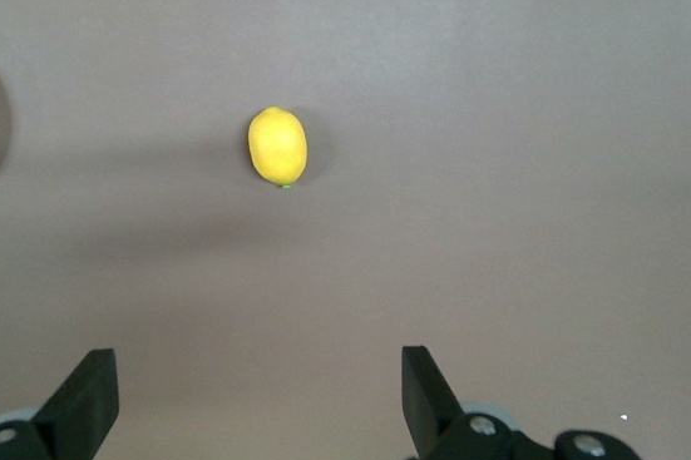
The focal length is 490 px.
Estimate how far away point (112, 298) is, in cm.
58.5
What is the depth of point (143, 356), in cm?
59.6
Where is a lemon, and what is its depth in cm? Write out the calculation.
Pixel: (277, 138)
Edges: (277, 107), (277, 183)
Size in the image = 183 - 107 = 76 px
Actual size ≈ 8.1 cm
Distance from the camera = focal length × actual size / size in the image = 490 × 8.1 / 76 = 52.2 cm
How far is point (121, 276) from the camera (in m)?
0.58
